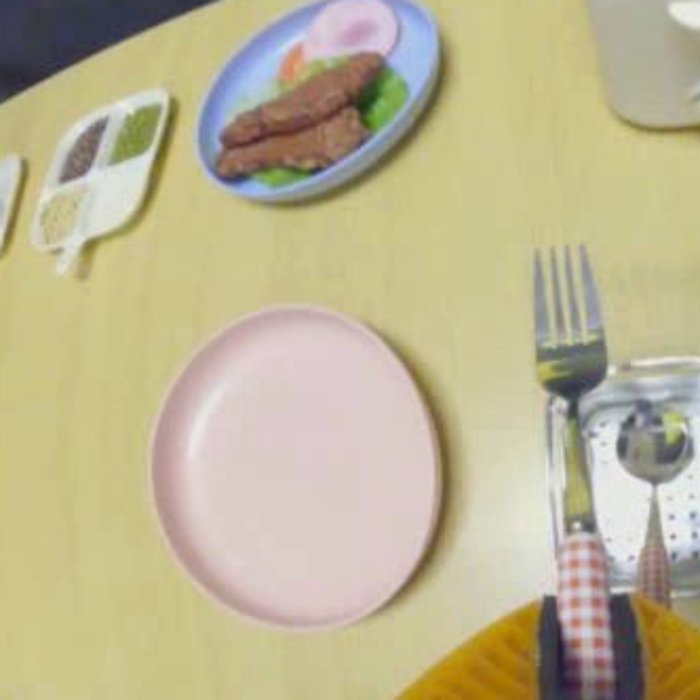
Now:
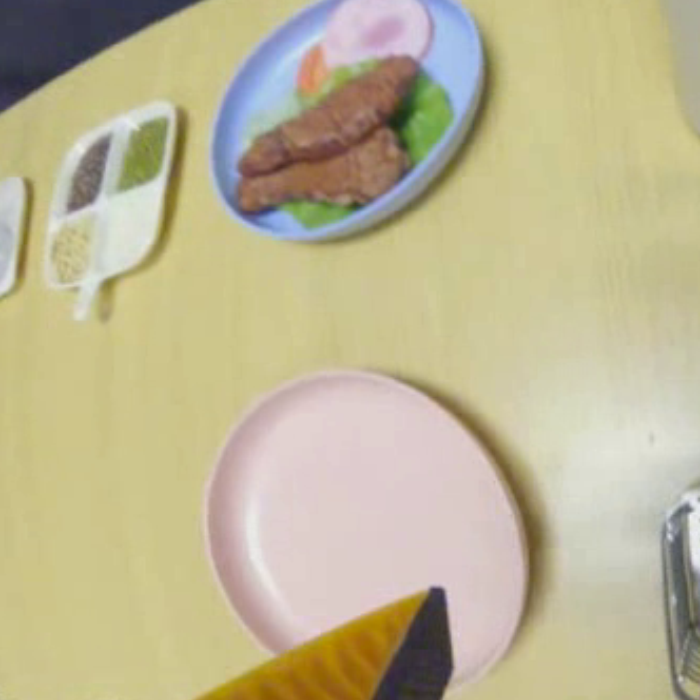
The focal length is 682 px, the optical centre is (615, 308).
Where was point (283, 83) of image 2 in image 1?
[266, 73]
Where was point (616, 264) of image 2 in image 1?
[539, 225]
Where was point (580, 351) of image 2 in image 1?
[502, 297]
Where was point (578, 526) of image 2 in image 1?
[491, 457]
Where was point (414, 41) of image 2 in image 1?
[383, 40]
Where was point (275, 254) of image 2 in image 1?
[244, 214]
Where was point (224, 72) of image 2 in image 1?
[215, 64]
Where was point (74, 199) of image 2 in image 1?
[67, 172]
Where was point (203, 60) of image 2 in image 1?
[197, 54]
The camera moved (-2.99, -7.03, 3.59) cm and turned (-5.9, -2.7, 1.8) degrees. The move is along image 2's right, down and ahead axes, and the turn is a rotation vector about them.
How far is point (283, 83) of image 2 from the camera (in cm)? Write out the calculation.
Same point in image 1: (266, 73)
Lens distortion: too large to triangulate
Estimated depth ≈ 41.7 cm
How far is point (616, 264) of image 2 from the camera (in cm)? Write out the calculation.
Same point in image 1: (539, 225)
Lens distortion: too large to triangulate
Estimated depth ≈ 36.2 cm
